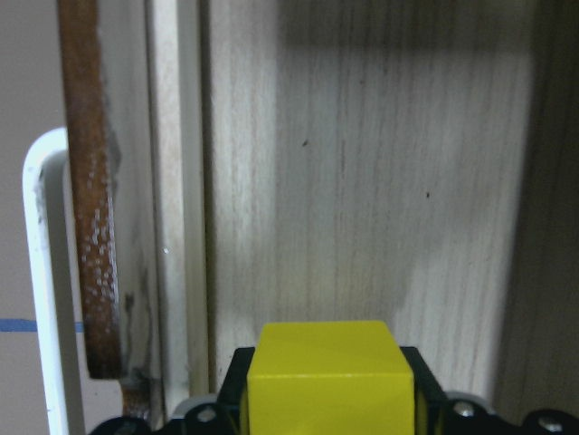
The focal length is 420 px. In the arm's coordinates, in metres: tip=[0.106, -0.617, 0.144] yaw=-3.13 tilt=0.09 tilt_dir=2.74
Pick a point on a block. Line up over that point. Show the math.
Block: pixel (325, 372)
Where the gripper would land: (324, 369)
Offset right in the image ≈ -0.004 m
Offset up in the image ≈ 0.014 m
Image right, in the arm's axes = (cos(yaw), sin(yaw)) = (cos(-3.13), sin(-3.13)) = (-1.000, -0.012)
Image up, in the arm's axes = (-sin(yaw), cos(yaw)) = (0.012, -1.000)
Move = offset right · image right + offset up · image up = -0.004 · (-1.000, -0.012) + 0.014 · (0.012, -1.000) = (0.004, -0.014) m
New position = tip + move = (0.106, -0.617) + (0.004, -0.014) = (0.110, -0.631) m
Length of the move = √(0.004² + (-0.014)²) = 0.015 m
Already lined up (within 0.02 m)? 0.015 < 0.02, so yes
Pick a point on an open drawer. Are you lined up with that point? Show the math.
Open drawer: pixel (361, 181)
Where the gripper would land: (324, 369)
Offset right in the image ≈ 0.020 m
Offset up in the image ≈ 0.070 m
Image right, in the arm's axes = (cos(yaw), sin(yaw)) = (cos(-3.13), sin(-3.13)) = (-1.000, -0.012)
Image up, in the arm's axes = (-sin(yaw), cos(yaw)) = (0.012, -1.000)
Move = offset right · image right + offset up · image up = 0.020 · (-1.000, -0.012) + 0.070 · (0.012, -1.000) = (-0.019, -0.070) m
New position = tip + move = (0.106, -0.617) + (-0.019, -0.070) = (0.087, -0.687) m
Length of the move = √((-0.019)² + (-0.070)²) = 0.073 m
Lined up (within 0.02 m)? 0.073 ≥ 0.02, so no
